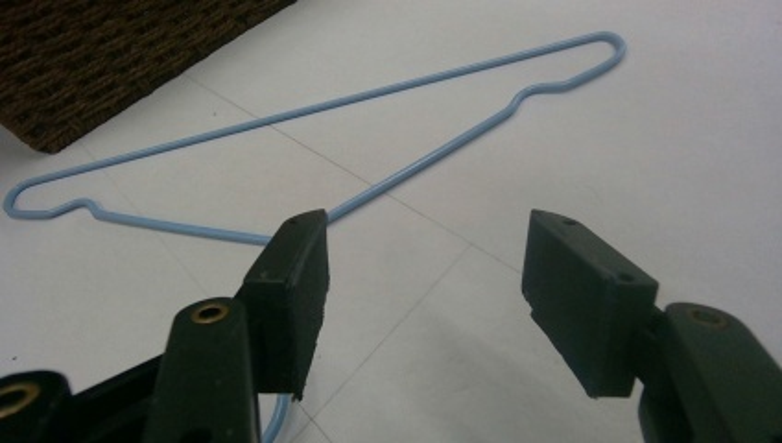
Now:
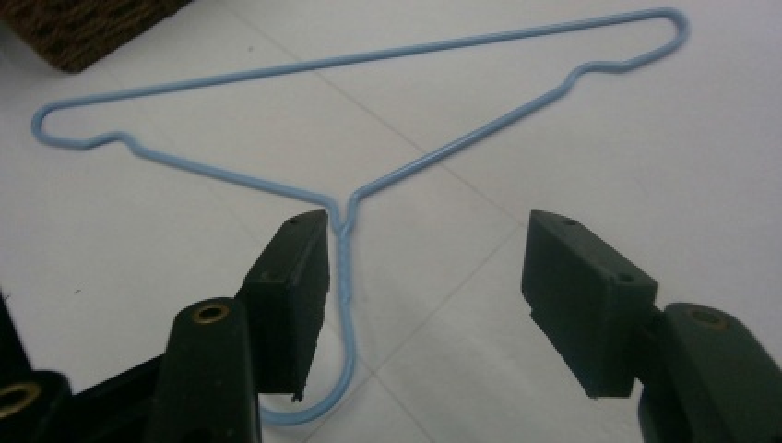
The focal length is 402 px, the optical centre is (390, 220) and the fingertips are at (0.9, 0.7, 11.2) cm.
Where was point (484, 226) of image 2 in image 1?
[432, 249]
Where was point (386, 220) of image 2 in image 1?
[339, 250]
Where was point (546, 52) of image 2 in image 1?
[490, 82]
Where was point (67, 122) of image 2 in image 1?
[38, 196]
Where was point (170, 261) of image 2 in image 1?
[114, 317]
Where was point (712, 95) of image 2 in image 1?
[657, 101]
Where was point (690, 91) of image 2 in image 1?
[635, 100]
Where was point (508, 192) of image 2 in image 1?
[456, 214]
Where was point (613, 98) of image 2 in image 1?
[558, 115]
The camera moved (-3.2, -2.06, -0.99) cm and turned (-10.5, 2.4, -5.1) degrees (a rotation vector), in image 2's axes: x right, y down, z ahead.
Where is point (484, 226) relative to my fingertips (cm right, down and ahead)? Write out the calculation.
In image 1: (432, 249)
Lens distortion: small
Without the rotation = (432, 249) rotated by (10.5, -2.4, 5.1) degrees = (416, 178)
Shift in x = 416 − 484 = -68 px
Pixels from centre = 416 − 390 = 26 px
Depth = (focal length × move right − pixels from centre × move ahead) ÷ shift = (402 × (-3.2) − 26 × (-0.99)) ÷ (-68) = (-1286.4 − (-25.74)) ÷ (-68) = -1260.66 ÷ (-68) = 18.5 cm
Right of the camera = (x − centre x) × depth ÷ focal length = (484 − 390) × 18.5 ÷ 402 = 4.3 cm
Down from the camera = (y − centre y) × depth ÷ focal length = (226 − 220) × 18.5 ÷ 402 = 0.3 cm
Offset = (right, down, depth) − fingertips = (4.3, 0.3, 18.5) − (0.9, 0.7, 11.2) = (3.4, -0.4, 7.3) cm
Between the fingers? no
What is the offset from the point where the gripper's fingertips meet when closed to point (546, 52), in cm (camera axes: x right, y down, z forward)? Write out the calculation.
In image 1: (490, 82)
Lens distortion: small
Without the rotation = (490, 82) rotated by (10.5, -2.4, 5.1) degrees = (496, 5)
Shift in x = 496 − 546 = -50 px
Pixels from centre = 496 − 390 = 106 px
Depth = (focal length × move right − pixels from centre × move ahead) ÷ shift = (402 × (-3.2) − 106 × (-0.99)) ÷ (-50) = (-1286.4 − (-104.94)) ÷ (-50) = -1181.46 ÷ (-50) = 23.6 cm
Right of the camera ≈ 9.3 cm
Down from the camera ≈ -10.0 cm
Offset = (right, down, depth) − fingertips = (9.3, -10.0, 23.6) − (0.9, 0.7, 11.2) = (8.4, -10.7, 12.4) cm
Between the fingers? no
